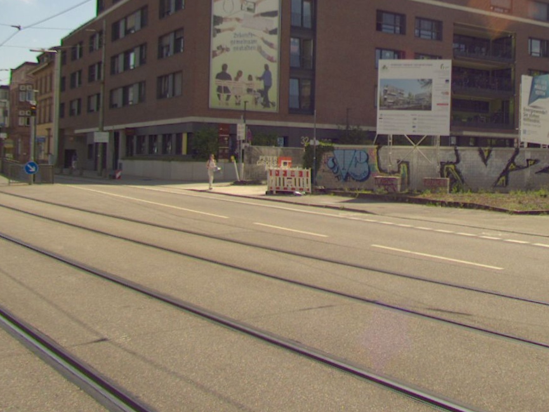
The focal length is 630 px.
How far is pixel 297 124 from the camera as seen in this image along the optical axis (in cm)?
4539

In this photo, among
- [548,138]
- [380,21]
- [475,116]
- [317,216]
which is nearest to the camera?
[317,216]

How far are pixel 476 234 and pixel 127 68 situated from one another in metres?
46.6

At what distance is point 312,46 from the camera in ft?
151

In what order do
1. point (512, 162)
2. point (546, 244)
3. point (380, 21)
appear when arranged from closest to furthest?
point (546, 244)
point (512, 162)
point (380, 21)

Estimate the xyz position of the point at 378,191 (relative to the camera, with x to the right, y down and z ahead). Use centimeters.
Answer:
(409, -54, 2463)

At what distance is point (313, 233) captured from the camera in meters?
12.8

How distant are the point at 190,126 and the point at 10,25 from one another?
73.7ft

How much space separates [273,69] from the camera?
1749 inches

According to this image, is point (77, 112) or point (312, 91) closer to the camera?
point (312, 91)

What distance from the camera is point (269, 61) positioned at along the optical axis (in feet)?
145

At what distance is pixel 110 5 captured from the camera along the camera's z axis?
5868 cm

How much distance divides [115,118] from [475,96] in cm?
3128

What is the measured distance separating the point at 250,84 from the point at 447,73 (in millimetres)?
21441

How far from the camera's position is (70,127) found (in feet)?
241

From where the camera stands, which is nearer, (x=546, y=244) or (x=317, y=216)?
(x=546, y=244)

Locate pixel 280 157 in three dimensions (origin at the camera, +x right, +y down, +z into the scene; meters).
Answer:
(0.37, -2.59, 35.38)

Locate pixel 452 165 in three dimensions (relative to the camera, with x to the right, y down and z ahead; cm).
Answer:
(740, -159, 2554)

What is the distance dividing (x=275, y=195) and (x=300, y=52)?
2153cm

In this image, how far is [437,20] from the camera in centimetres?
4997

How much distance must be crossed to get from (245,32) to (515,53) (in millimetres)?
25857

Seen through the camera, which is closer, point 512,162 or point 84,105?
point 512,162

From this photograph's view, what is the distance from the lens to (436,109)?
24.6 metres
